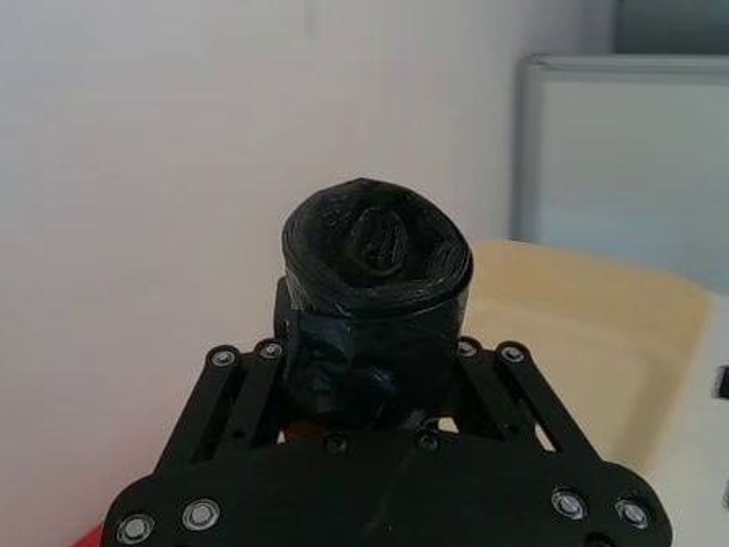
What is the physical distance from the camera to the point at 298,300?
0.147 metres

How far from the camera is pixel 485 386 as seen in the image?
0.157 m

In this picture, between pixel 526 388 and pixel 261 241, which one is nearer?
pixel 526 388

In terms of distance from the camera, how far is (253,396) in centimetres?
15.2

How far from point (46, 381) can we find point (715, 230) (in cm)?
78.3

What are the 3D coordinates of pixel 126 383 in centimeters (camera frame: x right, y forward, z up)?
(-16.9, 45.4, -7.7)

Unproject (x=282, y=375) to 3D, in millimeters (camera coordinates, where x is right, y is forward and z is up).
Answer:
(-20, 158, -25)

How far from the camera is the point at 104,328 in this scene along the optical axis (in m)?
0.429

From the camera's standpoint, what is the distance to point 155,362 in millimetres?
470

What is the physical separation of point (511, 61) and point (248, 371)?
72.8 centimetres

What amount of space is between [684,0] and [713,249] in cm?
45.1

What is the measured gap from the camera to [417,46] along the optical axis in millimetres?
620

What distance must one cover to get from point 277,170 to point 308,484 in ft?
1.358

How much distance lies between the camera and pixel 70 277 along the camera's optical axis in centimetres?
39.9

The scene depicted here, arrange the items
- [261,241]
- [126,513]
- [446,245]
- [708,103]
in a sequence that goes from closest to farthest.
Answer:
1. [126,513]
2. [446,245]
3. [261,241]
4. [708,103]

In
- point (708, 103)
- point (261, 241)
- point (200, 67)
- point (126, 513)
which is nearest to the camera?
point (126, 513)

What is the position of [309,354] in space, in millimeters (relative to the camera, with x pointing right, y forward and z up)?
(-13, 149, -18)

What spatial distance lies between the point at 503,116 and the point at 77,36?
22.85 inches

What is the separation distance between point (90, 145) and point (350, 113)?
249mm

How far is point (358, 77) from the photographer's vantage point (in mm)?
565

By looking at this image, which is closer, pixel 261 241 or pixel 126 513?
pixel 126 513

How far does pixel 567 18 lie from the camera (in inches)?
35.58

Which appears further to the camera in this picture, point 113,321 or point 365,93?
point 365,93
